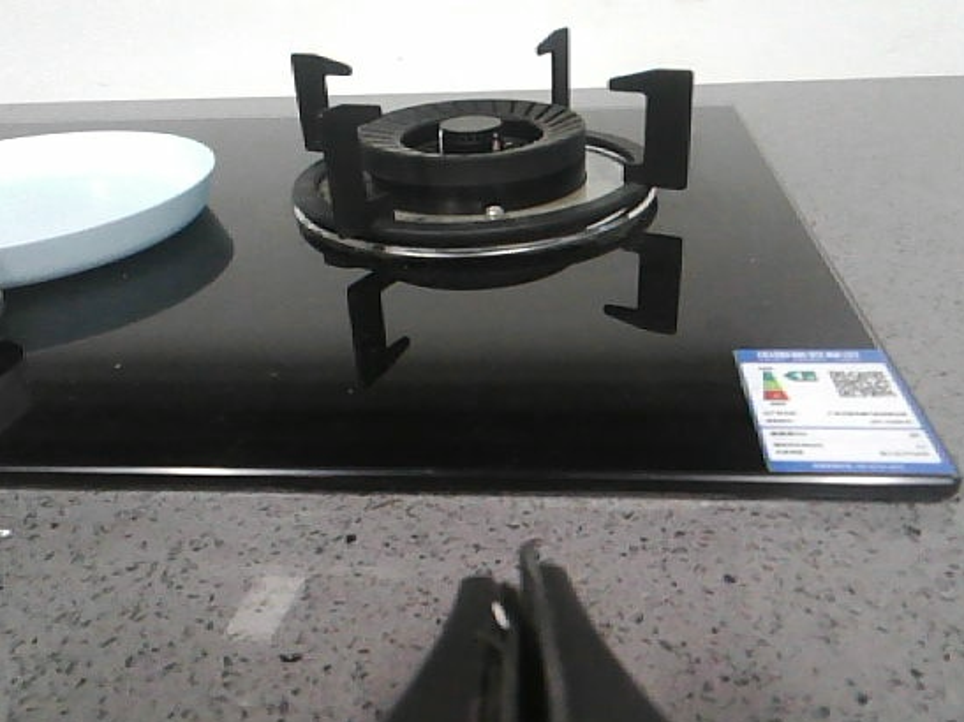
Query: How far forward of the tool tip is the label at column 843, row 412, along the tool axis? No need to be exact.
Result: Approximately 0.13 metres
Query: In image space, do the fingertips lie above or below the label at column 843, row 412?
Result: Below
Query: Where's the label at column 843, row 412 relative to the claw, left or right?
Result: Right
